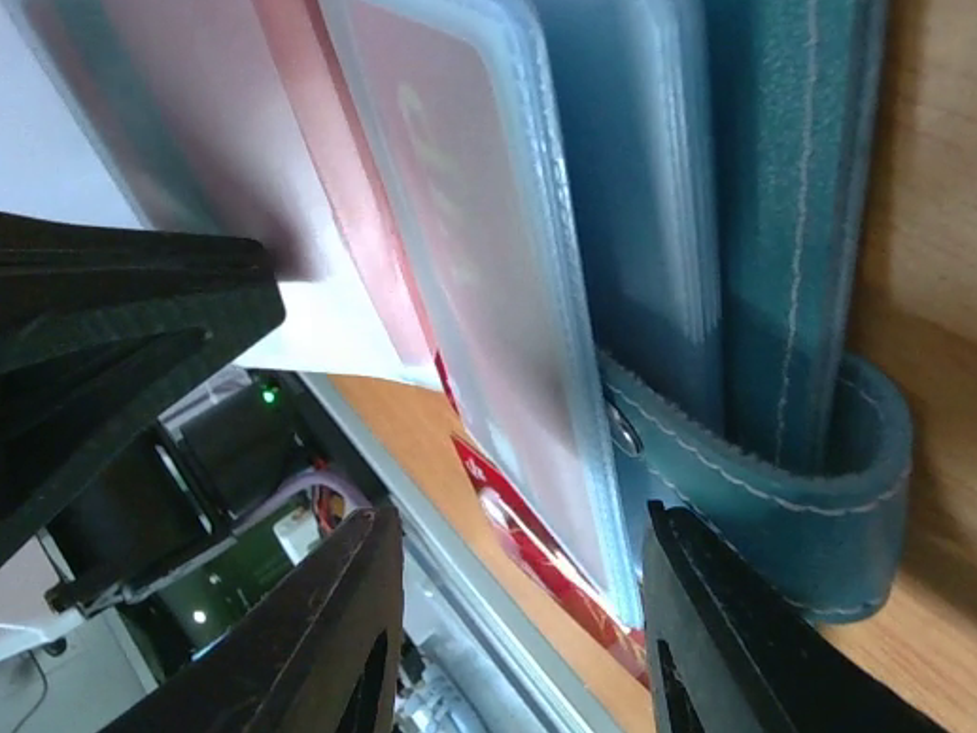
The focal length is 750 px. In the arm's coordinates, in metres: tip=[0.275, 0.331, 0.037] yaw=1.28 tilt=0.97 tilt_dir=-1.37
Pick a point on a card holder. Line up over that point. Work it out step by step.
Card holder: pixel (773, 59)
Going straight down, the gripper lands at: (577, 503)
Offset right in the image ≈ 0.003 m
Offset up in the image ≈ 0.064 m
Image right, in the arm's axes = (cos(yaw), sin(yaw)) = (cos(1.28), sin(1.28)) = (0.287, 0.958)
Image up, in the arm's axes = (-sin(yaw), cos(yaw)) = (-0.958, 0.287)
Move = offset right · image right + offset up · image up = 0.003 · (0.287, 0.958) + 0.064 · (-0.958, 0.287) = (-0.060, 0.021) m
New position = tip + move = (0.275, 0.331) + (-0.060, 0.021) = (0.215, 0.352) m
Length of the move = √((-0.060)² + 0.021²) = 0.064 m
Already lined up (within 0.02 m)? 0.064 ≥ 0.02, so no
